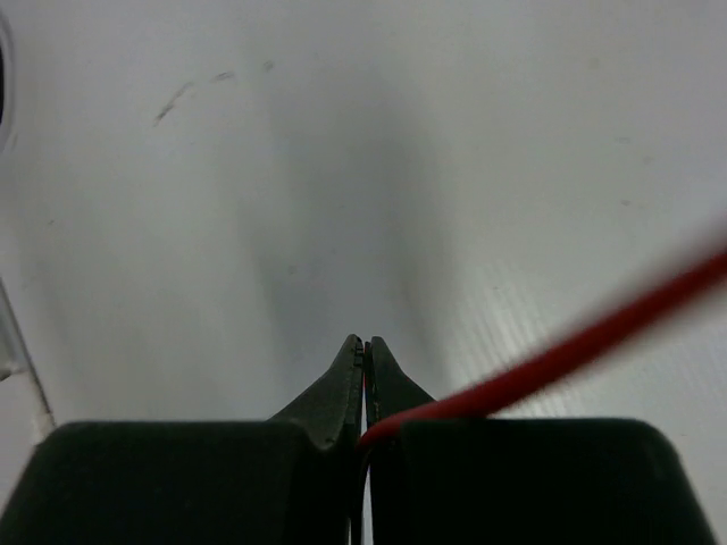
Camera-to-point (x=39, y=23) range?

216 millimeters

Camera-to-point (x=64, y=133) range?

216 millimeters

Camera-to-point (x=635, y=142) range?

179 millimeters

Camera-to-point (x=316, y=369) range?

202 millimeters

